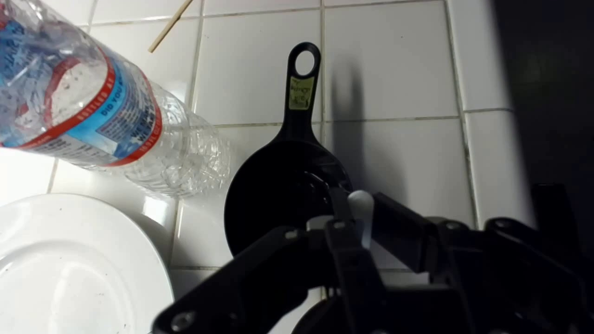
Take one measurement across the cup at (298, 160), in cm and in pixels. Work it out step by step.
Real size ≈ 6.3 cm
Endpoints: (264, 145), (352, 185)
Size in the image = √((352 − 264)² + (185 − 145)²) = 97 px
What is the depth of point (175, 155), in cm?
18.8
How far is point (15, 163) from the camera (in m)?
0.292
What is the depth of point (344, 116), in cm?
26.8
